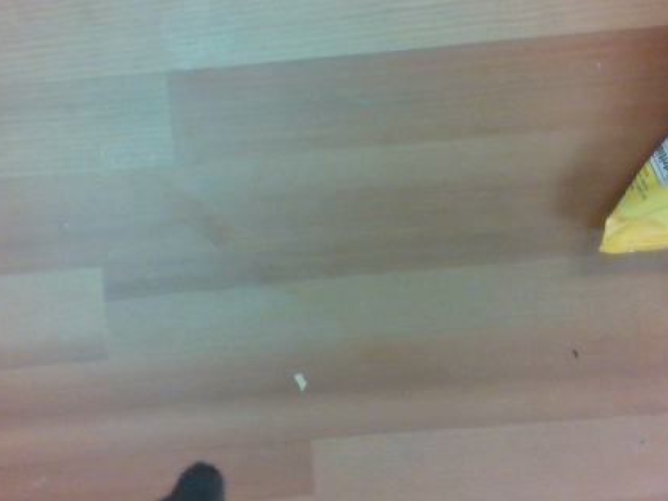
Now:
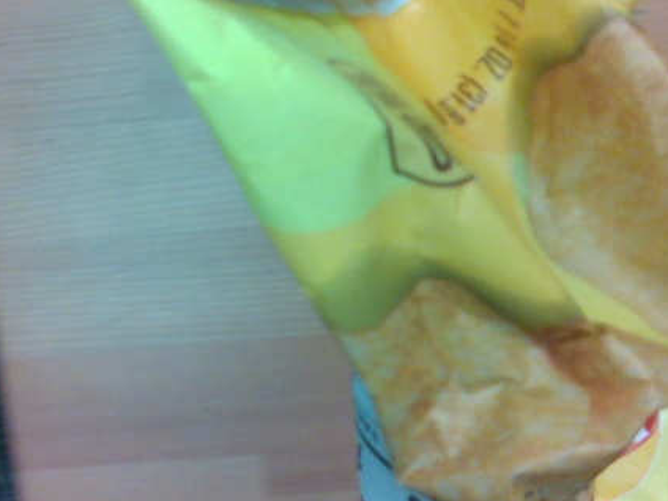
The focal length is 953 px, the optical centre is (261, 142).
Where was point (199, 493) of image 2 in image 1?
[55, 297]
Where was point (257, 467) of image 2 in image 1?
[102, 276]
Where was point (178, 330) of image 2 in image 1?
[40, 166]
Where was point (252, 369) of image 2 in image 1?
[100, 198]
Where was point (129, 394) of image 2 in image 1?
out of view
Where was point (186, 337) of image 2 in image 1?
[46, 172]
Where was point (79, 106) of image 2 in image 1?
out of view
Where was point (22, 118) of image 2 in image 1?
out of view
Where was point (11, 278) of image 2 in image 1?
out of view
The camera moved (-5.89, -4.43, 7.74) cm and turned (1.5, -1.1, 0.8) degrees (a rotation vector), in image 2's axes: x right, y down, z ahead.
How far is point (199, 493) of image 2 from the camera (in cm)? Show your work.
In image 1: (55, 297)
Lens distortion: small
Corrected for the turn = (55, 297) rotated by (-1.5, 1.1, -0.8) degrees = (76, 325)
Shift in y = 325 - 493 = -168 px
Pixels from centre = 325 - 142 = 183 px
Depth = (focal length · move down - pixels from centre · move ahead) / shift = (953 · (-4.43) - 183 · 7.74) / (-168) = (-4221.79 - 1416.42) / (-168) = -5638.21 / (-168) = 33.6 cm
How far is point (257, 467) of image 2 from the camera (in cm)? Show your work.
In image 1: (102, 276)
Lens distortion: small
Corrected for the turn = (102, 276) rotated by (-1.5, 1.1, -0.8) degrees = (122, 303)
Shift in y = 303 - 467 = -164 px
Pixels from centre = 303 - 142 = 161 px
Depth = (focal length · move down - pixels from centre · move ahead) / shift = (953 · (-4.43) - 161 · 7.74) / (-164) = (-4221.79 - 1246.14) / (-164) = -5467.93 / (-164) = 33.3 cm
